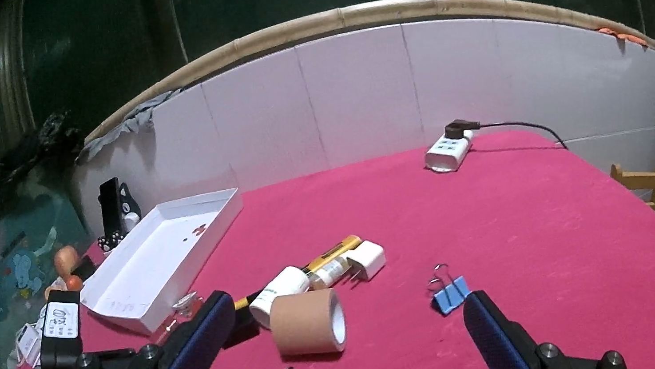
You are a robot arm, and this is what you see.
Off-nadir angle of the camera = 65 deg
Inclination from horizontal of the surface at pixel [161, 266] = 3 deg
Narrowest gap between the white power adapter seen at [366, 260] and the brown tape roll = 4.8 cm
